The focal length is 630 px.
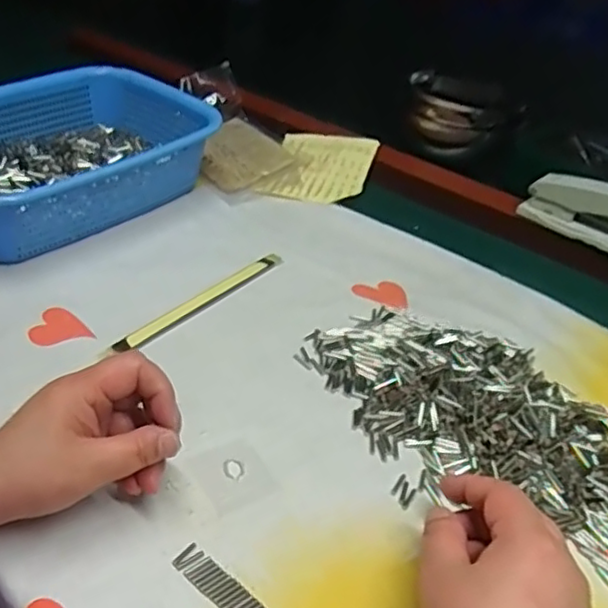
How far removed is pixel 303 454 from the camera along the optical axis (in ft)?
1.341

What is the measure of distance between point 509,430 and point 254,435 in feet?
0.535

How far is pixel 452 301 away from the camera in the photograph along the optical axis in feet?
1.804

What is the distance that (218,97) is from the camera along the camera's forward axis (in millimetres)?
733

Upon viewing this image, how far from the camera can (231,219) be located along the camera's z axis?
2.009ft

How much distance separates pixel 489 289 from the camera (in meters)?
0.573

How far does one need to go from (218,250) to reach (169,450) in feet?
0.856

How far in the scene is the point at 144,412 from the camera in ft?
1.167

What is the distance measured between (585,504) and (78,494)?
0.975 ft

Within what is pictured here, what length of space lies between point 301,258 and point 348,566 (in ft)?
0.974

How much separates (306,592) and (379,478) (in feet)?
0.315

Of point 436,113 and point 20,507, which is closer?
point 20,507

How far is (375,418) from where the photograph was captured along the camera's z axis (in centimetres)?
43.7

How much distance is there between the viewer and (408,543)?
1.194 ft

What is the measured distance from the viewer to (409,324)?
20.53 inches

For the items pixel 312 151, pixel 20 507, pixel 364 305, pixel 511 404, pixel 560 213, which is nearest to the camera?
pixel 20 507

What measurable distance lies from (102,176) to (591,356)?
408 mm

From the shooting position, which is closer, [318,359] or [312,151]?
[318,359]

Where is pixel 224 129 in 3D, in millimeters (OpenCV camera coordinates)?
(-93, -194, 728)

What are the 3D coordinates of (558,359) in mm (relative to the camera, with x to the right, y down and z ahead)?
(186, 45, 519)

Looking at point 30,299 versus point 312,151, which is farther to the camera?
point 312,151

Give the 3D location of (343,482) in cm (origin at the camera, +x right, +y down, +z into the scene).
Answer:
(2.3, 11.1, 39.5)

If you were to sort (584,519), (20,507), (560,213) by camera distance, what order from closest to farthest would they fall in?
(20,507)
(584,519)
(560,213)
